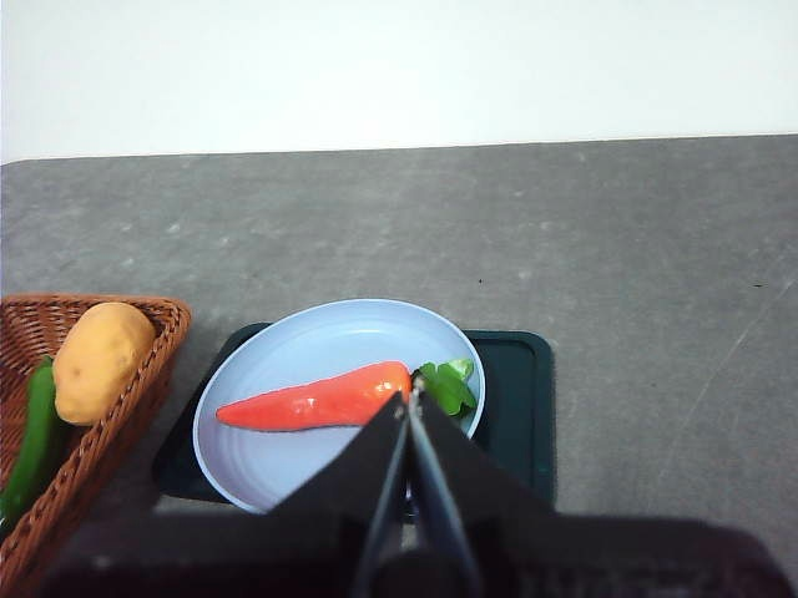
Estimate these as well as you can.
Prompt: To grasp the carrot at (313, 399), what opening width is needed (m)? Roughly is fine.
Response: The carrot at (313, 399) is approximately 0.03m in width.

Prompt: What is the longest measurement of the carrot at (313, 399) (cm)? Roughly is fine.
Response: The longest measurement of the carrot at (313, 399) is around 12cm.

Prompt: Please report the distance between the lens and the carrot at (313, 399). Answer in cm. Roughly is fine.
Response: The camera sees the carrot at (313, 399) at a depth of 38cm.

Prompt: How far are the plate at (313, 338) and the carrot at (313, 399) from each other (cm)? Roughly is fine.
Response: Straight-line distance, the plate at (313, 338) to the carrot at (313, 399): 9cm.

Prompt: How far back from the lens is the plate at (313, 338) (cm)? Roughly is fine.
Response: The z-distance from the camera to the plate at (313, 338) is 46cm.

